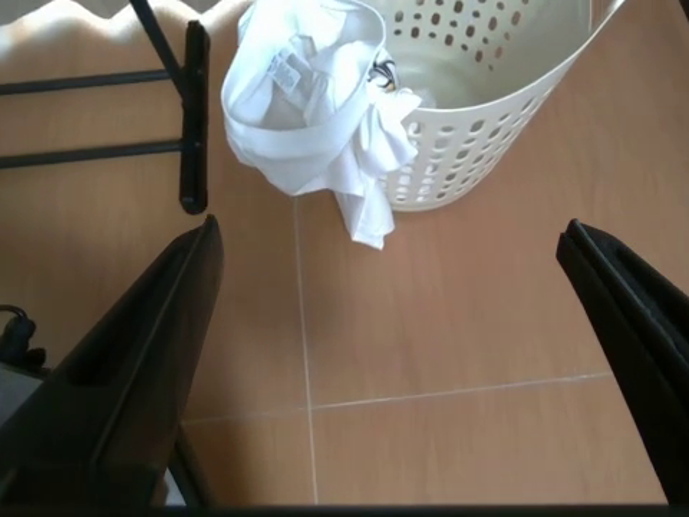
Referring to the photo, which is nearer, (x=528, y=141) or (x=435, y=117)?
(x=435, y=117)

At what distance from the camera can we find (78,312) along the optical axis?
2.438 feet

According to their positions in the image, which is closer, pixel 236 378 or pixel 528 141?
pixel 236 378

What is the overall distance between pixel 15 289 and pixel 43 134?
0.978 feet

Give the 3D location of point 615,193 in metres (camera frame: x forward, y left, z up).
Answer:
(0.795, -0.478, 0.115)

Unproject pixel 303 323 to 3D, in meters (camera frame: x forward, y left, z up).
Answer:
(0.726, 0.062, -0.102)

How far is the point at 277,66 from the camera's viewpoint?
0.493 m

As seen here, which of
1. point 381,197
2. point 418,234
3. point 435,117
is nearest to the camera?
point 435,117

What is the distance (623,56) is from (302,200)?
2.332 ft

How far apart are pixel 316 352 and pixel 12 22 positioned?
3.027 ft

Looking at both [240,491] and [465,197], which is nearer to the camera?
[240,491]

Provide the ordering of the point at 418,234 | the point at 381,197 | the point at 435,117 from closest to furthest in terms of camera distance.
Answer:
the point at 435,117 < the point at 381,197 < the point at 418,234

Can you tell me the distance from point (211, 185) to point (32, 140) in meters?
0.355

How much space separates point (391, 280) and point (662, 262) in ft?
1.485

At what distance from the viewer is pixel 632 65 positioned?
0.893m

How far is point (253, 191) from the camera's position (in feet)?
2.656

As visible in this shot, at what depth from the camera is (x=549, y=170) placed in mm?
813

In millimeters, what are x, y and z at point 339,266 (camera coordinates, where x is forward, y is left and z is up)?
(758, 7, -13)

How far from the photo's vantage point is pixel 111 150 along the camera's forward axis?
83.6cm

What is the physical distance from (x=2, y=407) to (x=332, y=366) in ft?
1.313

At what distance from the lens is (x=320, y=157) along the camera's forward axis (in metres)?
0.479

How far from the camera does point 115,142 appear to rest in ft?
2.791

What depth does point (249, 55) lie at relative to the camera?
488mm
